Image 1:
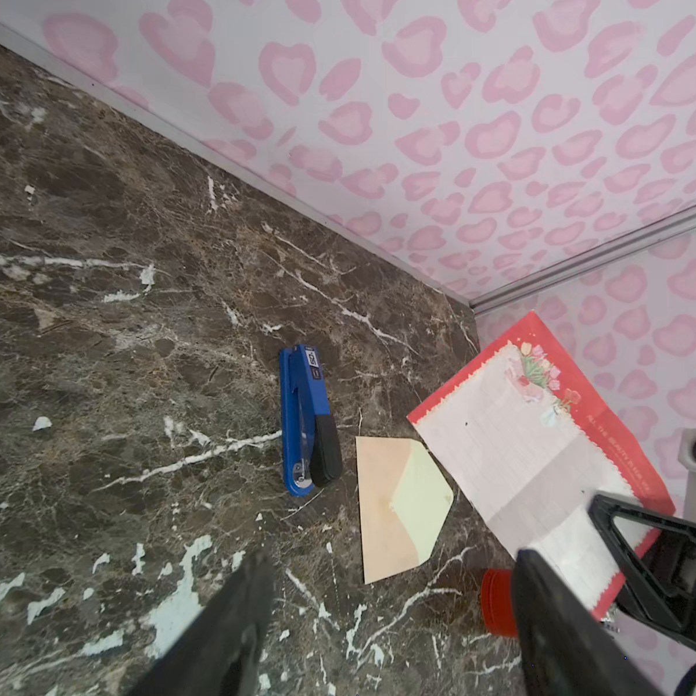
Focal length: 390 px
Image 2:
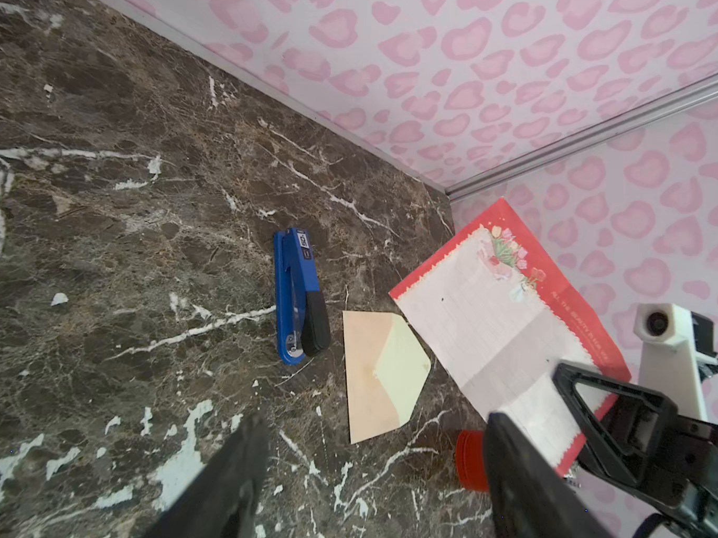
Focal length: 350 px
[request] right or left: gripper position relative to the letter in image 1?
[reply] left
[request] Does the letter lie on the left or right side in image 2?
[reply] right
